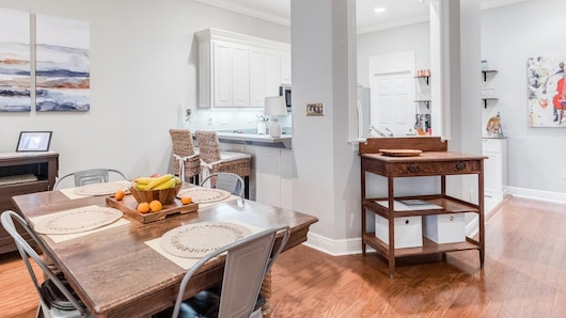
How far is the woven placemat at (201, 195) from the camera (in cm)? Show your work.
Endpoints: (179, 191), (229, 198)
Real size ≈ 29.6 cm
Size in the image = √((229 − 179)² + (198 − 191)²) = 50 px
Focal length ≈ 340 px
Distance = focal length × real size / size in the image = 340 × 29.6 / 50 = 201.3 cm
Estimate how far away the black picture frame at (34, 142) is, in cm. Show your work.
Endpoints: (17, 142), (51, 142)
Real size ≈ 31.6 cm
Size in the image = 51 − 17 = 34 px
Distance = focal length × real size / size in the image = 340 × 31.6 / 34 = 316.0 cm
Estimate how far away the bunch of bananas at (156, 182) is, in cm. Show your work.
Endpoints: (131, 186), (180, 180)
Real size ≈ 24.2 cm
Size in the image = √((180 − 131)² + (186 − 180)²) = 49 px
Distance = focal length × real size / size in the image = 340 × 24.2 / 49 = 167.9 cm
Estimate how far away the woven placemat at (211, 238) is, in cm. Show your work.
Endpoints: (160, 246), (253, 233)
Real size ≈ 37.3 cm
Size in the image = √((253 − 160)² + (246 − 233)²) = 94 px
Distance = focal length × real size / size in the image = 340 × 37.3 / 94 = 134.9 cm
